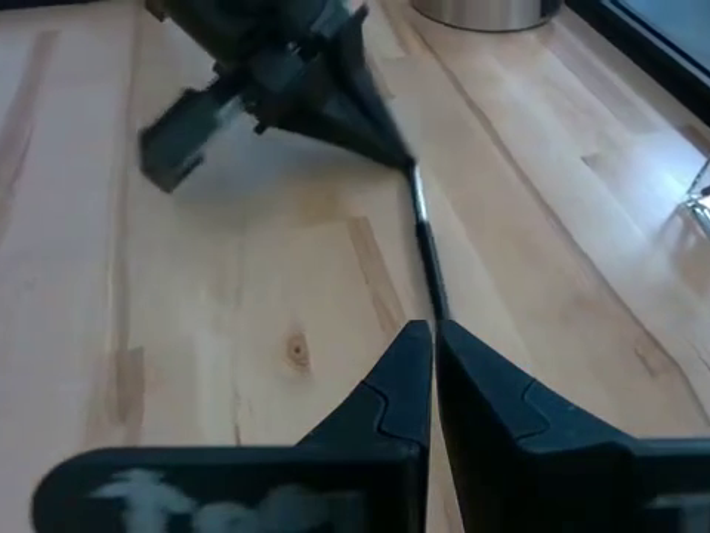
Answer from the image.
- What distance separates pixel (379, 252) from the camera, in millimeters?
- 231 millimeters
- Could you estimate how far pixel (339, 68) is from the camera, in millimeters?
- 240 millimeters
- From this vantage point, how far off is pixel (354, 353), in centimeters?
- 19.9 centimeters
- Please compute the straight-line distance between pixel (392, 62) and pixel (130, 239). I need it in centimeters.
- 21.2 centimeters
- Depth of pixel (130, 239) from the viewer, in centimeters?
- 24.4 centimeters
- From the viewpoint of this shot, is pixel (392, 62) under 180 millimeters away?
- no
